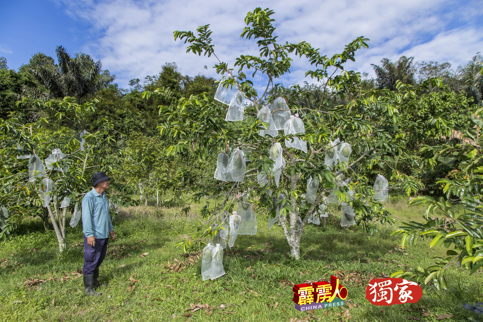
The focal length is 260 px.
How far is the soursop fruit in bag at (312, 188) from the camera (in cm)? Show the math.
Opposite edges: (316, 176), (312, 203)
Real span ≈ 32.0 cm
Span in pixels = √((316 − 312)² + (203 − 176)²) = 27 px
Distance from the camera = focal length × real span ÷ span in pixels = 260 × 32.0 ÷ 27 = 308.1 cm
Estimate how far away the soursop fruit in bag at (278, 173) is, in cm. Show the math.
Opposite edges: (283, 157), (275, 182)
Real span ≈ 26.9 cm
Span in pixels = √((283 − 275)² + (182 − 157)²) = 26 px
Distance from the camera = focal length × real span ÷ span in pixels = 260 × 26.9 ÷ 26 = 269.0 cm
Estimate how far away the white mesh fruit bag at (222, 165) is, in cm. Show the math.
Opposite edges: (222, 152), (220, 180)
Real span ≈ 29.1 cm
Span in pixels = √((222 − 220)² + (180 − 152)²) = 28 px
Distance from the camera = focal length × real span ÷ span in pixels = 260 × 29.1 ÷ 28 = 270.2 cm
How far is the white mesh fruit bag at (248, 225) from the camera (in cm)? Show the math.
Opposite edges: (253, 212), (253, 234)
Real span ≈ 27.9 cm
Span in pixels = 234 − 212 = 22 px
Distance from the camera = focal length × real span ÷ span in pixels = 260 × 27.9 ÷ 22 = 329.7 cm
